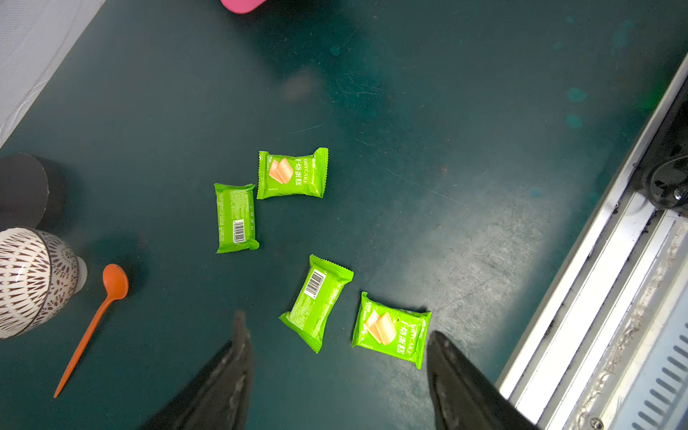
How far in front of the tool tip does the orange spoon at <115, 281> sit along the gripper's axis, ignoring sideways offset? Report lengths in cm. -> 16.2 centimeters.
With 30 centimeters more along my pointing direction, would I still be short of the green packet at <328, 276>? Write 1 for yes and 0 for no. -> 0
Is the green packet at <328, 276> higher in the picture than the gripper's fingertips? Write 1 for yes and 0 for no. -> 1.
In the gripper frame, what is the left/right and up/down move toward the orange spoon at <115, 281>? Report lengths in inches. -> Left: 10.8 inches; down: 4.7 inches.
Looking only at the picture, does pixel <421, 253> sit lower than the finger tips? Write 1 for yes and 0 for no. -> 0.
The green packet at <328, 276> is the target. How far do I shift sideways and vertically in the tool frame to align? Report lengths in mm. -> Left: 13 millimeters; down: 89 millimeters.
